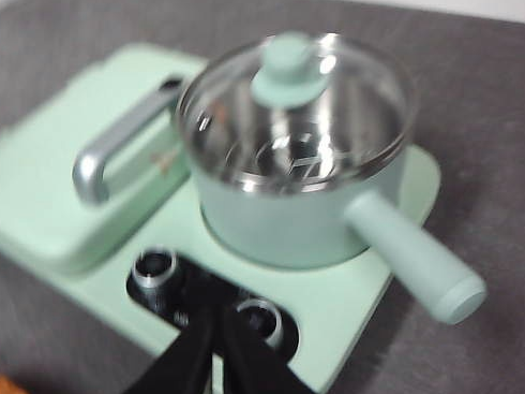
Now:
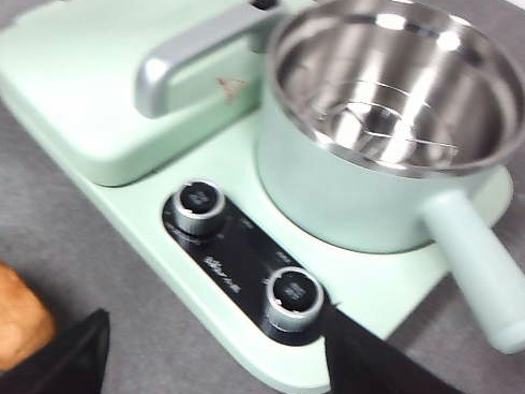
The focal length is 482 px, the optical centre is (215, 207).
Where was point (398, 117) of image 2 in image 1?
[317, 138]
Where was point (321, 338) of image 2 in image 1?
[294, 358]
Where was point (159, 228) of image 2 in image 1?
[128, 300]
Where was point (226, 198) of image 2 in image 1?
[178, 256]
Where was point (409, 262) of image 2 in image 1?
[359, 265]
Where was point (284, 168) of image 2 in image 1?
[220, 214]
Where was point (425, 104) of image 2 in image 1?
[334, 120]
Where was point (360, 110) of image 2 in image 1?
[282, 143]
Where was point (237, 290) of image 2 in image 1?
hidden
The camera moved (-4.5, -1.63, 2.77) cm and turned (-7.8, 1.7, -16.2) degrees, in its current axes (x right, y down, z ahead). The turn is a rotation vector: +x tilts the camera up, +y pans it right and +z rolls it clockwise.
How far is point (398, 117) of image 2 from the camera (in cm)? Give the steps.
Match in image 1: (317, 138)
Lens distortion: small
Corrected for the turn = (317, 138) rotated by (7.8, -1.7, 16.2) degrees = (329, 101)
Shift in x = 329 − 398 = -69 px
Pixels from centre = 329 − 215 = 114 px
Depth = (focal length × move right − pixels from centre × move ahead) / shift = (482 × (-4.5) − 114 × 2.77) / (-69) = (-2169 − 315.78) / (-69) = -2484.78 / (-69) = 36.0 cm
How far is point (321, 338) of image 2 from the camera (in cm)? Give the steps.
Match in image 1: (294, 358)
Lens distortion: small
Corrected for the turn = (294, 358) rotated by (7.8, -1.7, 16.2) degrees = (243, 302)
Shift in x = 243 − 321 = -78 px
Pixels from centre = 243 − 215 = 28 px
Depth = (focal length × move right − pixels from centre × move ahead) / shift = (482 × (-4.5) − 28 × 2.77) / (-78) = (-2169 − 77.56) / (-78) = -2246.56 / (-78) = 28.8 cm
